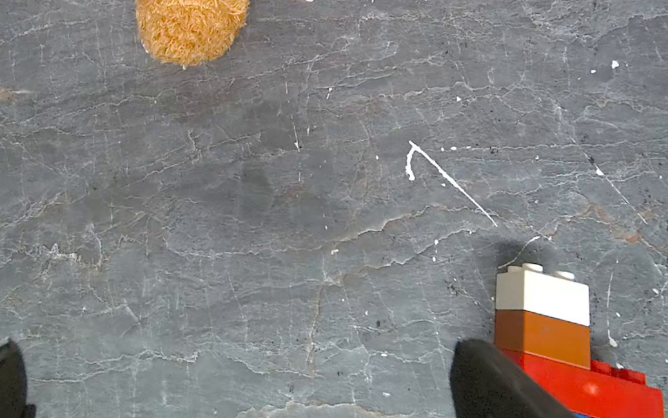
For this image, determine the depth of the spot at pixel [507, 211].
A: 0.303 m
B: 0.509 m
A
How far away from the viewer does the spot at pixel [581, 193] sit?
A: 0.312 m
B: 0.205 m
A
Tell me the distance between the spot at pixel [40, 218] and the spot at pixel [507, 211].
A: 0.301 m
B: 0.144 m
A
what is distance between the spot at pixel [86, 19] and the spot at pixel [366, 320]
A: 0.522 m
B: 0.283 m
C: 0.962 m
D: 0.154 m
B
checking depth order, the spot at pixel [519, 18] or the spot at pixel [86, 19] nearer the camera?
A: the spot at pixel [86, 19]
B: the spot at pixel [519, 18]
A
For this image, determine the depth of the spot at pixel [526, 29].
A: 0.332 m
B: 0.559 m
A
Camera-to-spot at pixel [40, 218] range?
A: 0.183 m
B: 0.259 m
B
